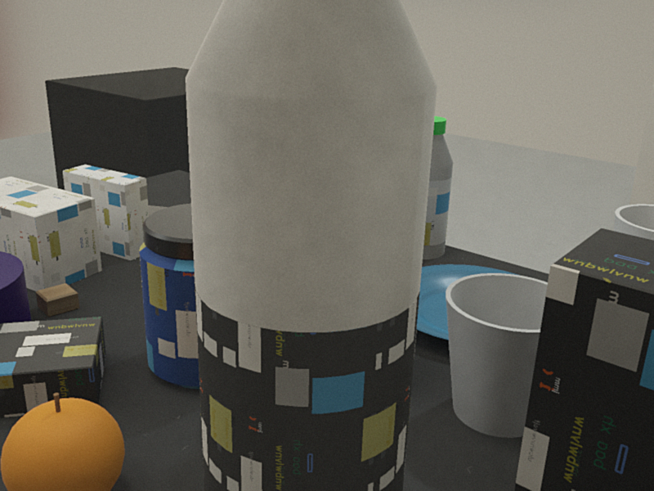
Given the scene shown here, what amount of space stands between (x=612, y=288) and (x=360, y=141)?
0.433ft

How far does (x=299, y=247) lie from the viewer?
22.0 centimetres

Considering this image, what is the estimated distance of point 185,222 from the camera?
1.500ft

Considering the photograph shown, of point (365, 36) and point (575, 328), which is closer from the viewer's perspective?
point (365, 36)

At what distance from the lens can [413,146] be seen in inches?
8.81

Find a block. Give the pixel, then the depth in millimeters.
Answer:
(57,299), 561 millimeters

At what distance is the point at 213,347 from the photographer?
9.86 inches

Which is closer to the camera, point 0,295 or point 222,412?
point 222,412

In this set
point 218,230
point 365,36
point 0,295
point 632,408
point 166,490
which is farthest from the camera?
point 0,295

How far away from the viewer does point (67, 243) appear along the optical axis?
0.607 metres

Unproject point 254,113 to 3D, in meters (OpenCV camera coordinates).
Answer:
(-0.022, -0.040, 0.207)

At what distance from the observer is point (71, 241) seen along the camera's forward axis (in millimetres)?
611

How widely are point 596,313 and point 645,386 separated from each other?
0.113ft

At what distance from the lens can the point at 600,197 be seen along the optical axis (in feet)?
13.117

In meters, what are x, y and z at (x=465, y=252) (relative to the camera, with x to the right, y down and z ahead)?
(0.145, 0.007, 0.721)

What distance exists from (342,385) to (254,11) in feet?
0.418

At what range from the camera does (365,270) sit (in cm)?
22.8

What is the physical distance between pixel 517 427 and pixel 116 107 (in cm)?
218.7
